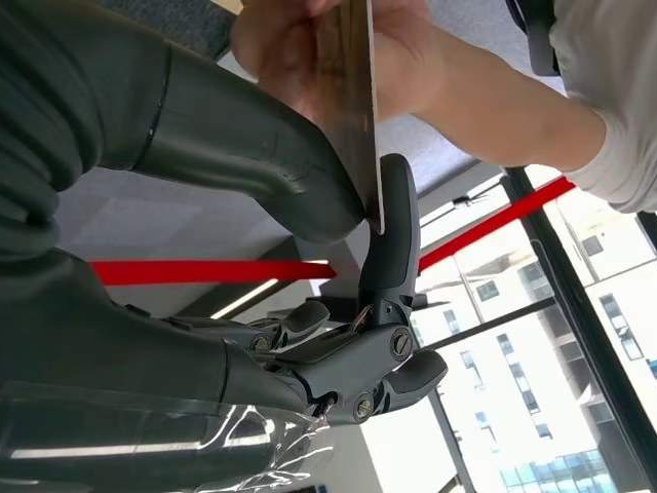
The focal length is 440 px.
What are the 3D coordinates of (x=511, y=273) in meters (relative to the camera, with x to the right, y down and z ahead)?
(1.515, 0.224, 3.526)

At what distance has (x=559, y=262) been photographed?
10.429 feet

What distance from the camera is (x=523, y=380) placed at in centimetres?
336.8

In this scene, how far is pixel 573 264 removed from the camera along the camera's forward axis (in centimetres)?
316.4

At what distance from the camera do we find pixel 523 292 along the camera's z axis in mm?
3447

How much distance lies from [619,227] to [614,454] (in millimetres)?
1613

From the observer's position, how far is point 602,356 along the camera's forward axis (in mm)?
2912

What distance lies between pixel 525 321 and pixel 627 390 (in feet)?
2.776

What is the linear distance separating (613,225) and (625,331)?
0.758 meters

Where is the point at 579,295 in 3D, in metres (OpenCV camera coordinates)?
(1.832, 0.355, 3.065)

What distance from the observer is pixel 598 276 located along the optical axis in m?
3.049

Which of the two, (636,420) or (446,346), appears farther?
(446,346)

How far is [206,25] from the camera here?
4.666 ft

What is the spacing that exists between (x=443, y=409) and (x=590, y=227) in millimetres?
1929

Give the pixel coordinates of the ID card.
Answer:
(353, 92)

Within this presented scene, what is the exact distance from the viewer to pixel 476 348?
11.941ft
